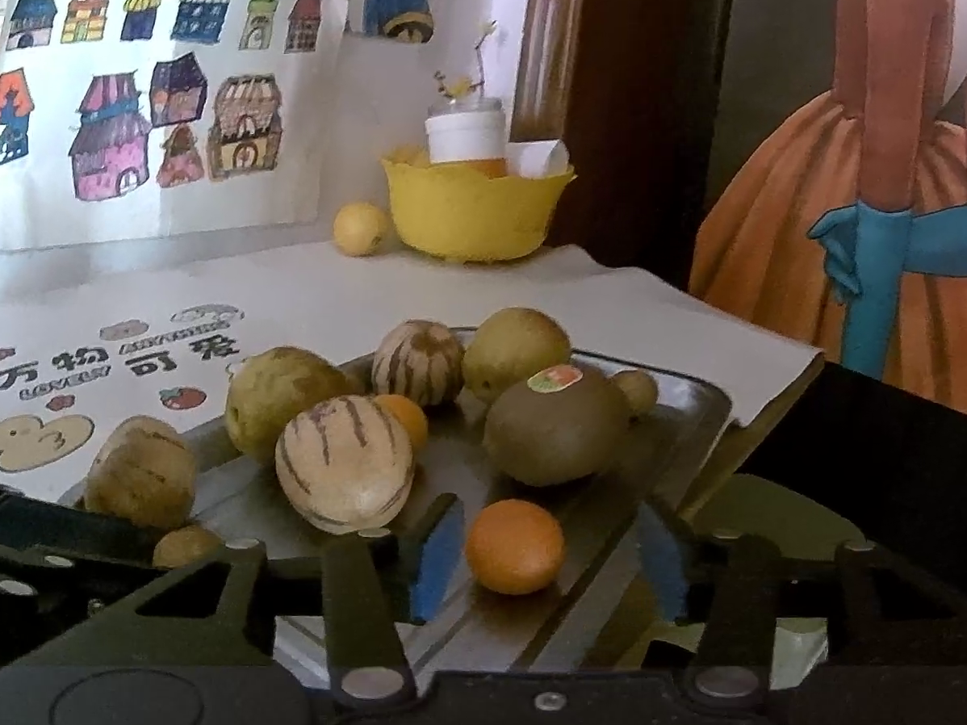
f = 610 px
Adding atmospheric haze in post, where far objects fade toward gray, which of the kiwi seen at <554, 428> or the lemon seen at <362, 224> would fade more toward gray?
The lemon.

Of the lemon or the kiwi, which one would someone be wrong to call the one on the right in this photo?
The lemon.

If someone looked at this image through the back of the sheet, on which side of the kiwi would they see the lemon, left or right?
Right.

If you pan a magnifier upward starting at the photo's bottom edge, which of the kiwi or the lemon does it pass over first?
The kiwi.

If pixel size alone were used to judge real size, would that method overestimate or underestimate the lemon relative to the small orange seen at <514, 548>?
Underestimate.

